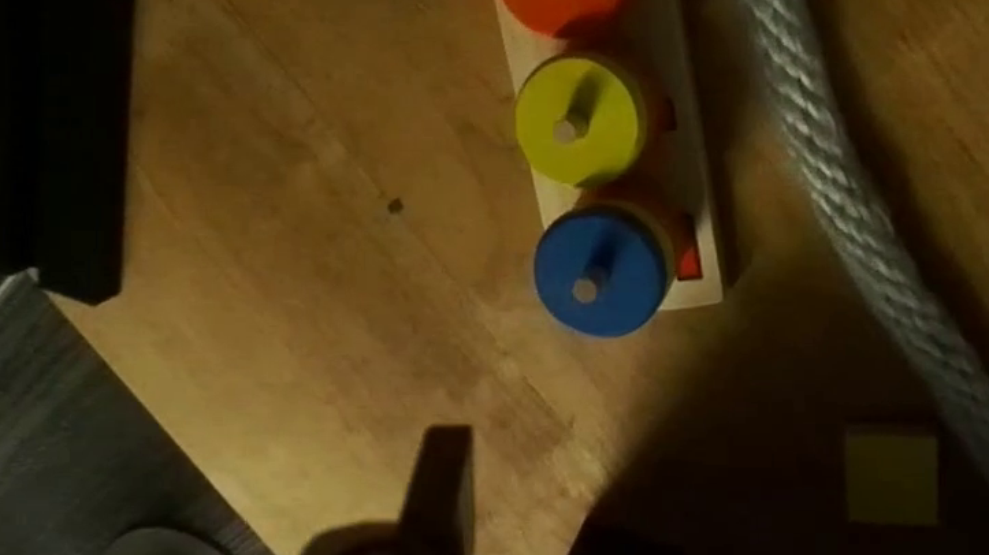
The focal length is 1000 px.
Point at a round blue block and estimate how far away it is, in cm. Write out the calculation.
Pixel: (612, 265)
Endpoints: (563, 217), (637, 328)
Span in pixels = √((637 − 563)² + (328 − 217)²) = 133 px
True span ≈ 3.7 cm
Distance from the camera = focal length × true span / span in pixels = 1000 × 3.7 / 133 = 27.8 cm
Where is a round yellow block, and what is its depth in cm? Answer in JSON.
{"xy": [588, 118], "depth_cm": 27.0}
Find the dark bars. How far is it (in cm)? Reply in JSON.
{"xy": [84, 66], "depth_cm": 34.3}
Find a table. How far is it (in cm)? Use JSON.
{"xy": [333, 107], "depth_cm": 33.5}
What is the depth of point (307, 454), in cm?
39.2
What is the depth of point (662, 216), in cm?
28.6
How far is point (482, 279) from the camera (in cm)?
34.3
